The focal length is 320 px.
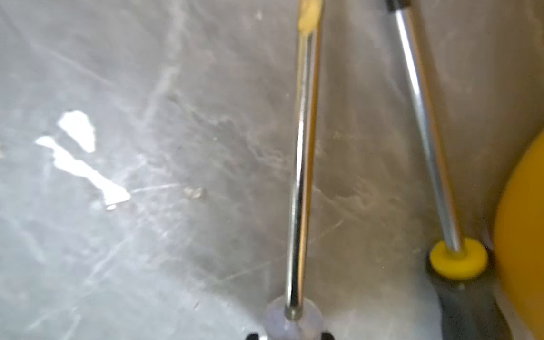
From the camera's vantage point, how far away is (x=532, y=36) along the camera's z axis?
0.263ft

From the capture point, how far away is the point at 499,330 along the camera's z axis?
96 mm

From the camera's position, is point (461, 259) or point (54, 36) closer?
point (54, 36)

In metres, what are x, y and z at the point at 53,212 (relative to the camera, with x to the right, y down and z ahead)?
(-0.061, 0.011, 0.091)

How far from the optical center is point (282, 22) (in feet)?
0.249

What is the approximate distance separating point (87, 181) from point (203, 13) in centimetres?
5.2

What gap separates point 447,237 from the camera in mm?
97

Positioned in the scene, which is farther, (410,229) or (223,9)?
(410,229)

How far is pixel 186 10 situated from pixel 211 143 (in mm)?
30

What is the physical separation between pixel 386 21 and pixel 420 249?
0.064 m

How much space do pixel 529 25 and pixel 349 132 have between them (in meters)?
0.051

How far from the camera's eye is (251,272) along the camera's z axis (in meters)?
0.101

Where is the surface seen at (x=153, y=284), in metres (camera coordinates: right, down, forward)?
(-0.037, 0.033, 0.101)

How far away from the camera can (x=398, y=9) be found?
7.6 centimetres

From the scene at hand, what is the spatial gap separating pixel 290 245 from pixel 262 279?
0.016 m

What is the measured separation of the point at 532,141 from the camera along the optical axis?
90 mm

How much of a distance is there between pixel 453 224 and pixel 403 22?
0.056 m

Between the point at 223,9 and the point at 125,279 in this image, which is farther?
the point at 125,279

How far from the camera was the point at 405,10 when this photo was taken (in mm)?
76

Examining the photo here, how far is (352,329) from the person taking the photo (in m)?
0.111

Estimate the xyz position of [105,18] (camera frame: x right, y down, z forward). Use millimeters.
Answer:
(-38, -32, 74)
